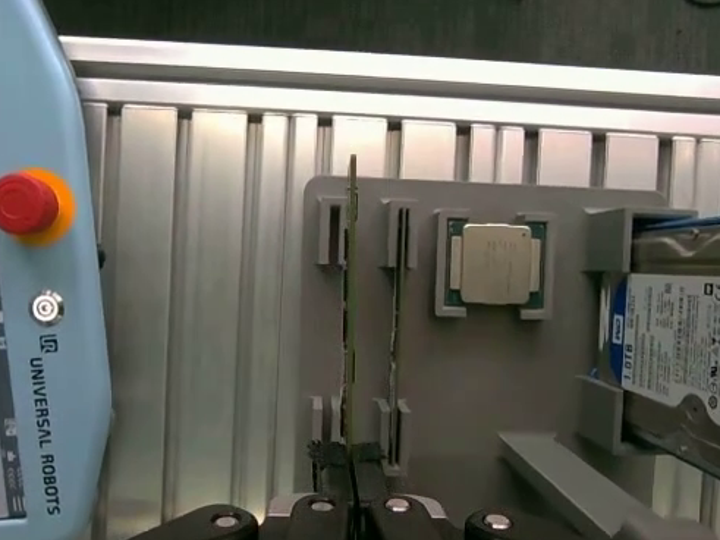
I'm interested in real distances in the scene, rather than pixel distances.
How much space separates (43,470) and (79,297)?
3.50 inches

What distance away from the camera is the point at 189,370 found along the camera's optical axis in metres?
0.32

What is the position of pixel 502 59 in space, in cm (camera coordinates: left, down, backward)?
(-29.3, -43.6, -122.0)

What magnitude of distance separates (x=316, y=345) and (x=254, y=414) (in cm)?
5.4

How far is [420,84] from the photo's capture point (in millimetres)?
337

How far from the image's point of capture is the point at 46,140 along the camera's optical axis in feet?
0.89

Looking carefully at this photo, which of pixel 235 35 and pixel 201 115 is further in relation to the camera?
pixel 235 35

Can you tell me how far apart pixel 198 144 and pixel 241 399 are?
0.483 feet

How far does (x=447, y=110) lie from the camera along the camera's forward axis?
338 mm

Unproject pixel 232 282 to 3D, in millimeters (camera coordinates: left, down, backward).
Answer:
(73, 7, -325)

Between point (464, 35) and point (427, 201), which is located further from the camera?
point (464, 35)

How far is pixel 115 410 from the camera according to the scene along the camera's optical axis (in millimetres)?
318

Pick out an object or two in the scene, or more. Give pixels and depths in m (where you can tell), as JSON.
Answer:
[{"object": "ram", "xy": [354, 303]}, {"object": "hard drive", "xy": [691, 345], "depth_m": 0.255}, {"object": "grey holder", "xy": [486, 420], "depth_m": 0.333}, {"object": "processor", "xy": [497, 263], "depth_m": 0.319}]

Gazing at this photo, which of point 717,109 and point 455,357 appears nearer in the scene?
point 455,357

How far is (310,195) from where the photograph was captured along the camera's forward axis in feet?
1.06

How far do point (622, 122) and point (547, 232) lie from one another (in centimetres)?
8.6

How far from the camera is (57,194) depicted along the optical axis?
270 mm

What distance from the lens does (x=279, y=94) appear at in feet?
1.07
